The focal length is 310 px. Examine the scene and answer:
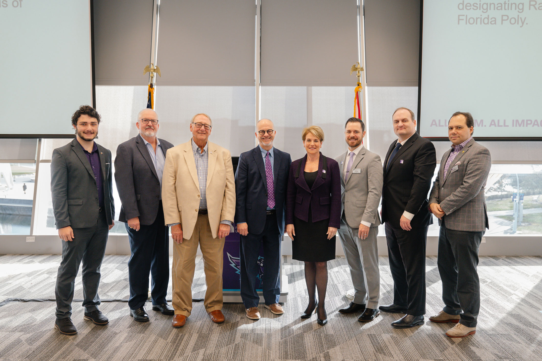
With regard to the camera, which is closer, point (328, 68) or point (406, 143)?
point (406, 143)

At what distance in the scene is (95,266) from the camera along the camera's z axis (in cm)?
261

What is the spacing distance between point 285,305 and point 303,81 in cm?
310

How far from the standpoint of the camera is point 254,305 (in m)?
2.76

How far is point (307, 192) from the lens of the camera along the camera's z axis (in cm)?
254

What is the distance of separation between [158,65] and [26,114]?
1.94 meters

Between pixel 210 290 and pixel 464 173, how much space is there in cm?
229

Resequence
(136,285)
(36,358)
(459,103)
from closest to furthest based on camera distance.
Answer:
1. (36,358)
2. (136,285)
3. (459,103)

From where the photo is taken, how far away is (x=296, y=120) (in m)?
4.59

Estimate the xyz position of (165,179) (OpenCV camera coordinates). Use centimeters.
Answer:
(-86, -1, 253)

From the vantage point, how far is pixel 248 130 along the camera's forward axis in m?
4.61

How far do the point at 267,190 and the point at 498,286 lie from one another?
115 inches

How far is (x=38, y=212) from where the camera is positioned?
184 inches

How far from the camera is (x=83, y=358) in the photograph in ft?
6.99

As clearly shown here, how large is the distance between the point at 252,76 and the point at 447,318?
376 cm

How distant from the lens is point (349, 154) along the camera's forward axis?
2.75 m

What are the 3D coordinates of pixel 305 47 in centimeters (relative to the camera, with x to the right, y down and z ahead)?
(50, -195, 456)

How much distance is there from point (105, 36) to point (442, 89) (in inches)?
192

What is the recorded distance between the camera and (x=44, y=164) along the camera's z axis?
182 inches

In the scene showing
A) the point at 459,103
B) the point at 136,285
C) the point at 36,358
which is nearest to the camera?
the point at 36,358

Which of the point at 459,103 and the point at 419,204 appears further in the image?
the point at 459,103

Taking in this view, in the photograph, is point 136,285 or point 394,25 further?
point 394,25

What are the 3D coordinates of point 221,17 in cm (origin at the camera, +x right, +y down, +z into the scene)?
(-73, -238, 456)
